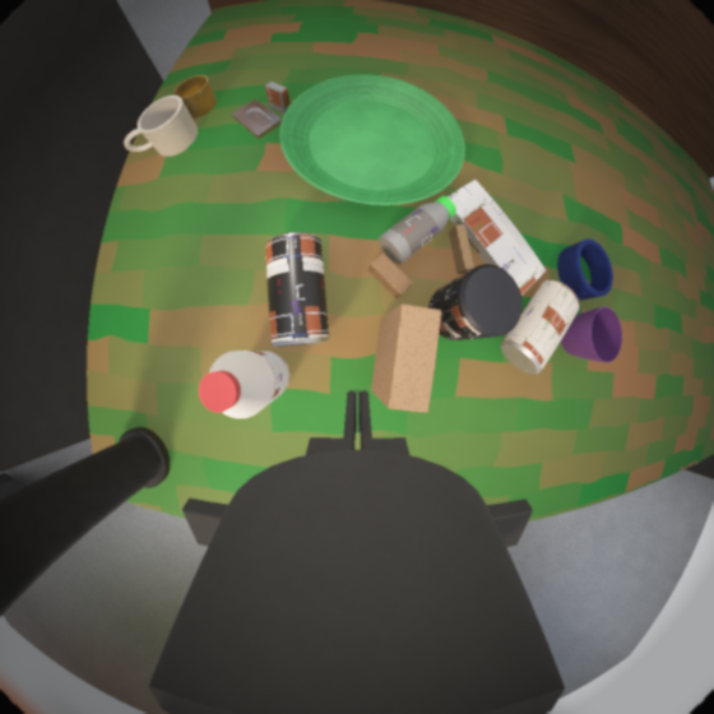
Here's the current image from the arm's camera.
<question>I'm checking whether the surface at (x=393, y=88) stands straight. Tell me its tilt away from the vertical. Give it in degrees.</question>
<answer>51°</answer>
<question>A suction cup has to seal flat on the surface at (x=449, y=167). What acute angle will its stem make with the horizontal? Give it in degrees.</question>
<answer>51°</answer>
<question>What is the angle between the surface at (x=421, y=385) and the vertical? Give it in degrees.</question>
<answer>90°</answer>
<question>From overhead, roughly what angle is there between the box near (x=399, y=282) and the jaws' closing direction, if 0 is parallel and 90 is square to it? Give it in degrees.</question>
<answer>45°</answer>
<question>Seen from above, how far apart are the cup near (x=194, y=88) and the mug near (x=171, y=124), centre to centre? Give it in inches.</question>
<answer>3.0 in</answer>
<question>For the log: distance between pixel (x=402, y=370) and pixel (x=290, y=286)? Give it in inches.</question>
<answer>5.7 in</answer>
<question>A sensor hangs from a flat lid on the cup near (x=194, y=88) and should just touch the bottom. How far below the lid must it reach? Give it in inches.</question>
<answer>2.0 in</answer>
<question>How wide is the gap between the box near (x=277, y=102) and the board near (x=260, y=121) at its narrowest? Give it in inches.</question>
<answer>0.3 in</answer>
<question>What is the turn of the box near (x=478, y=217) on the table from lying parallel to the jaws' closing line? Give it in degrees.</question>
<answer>50°</answer>
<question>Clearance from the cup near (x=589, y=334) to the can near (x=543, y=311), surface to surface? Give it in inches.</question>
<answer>0.4 in</answer>
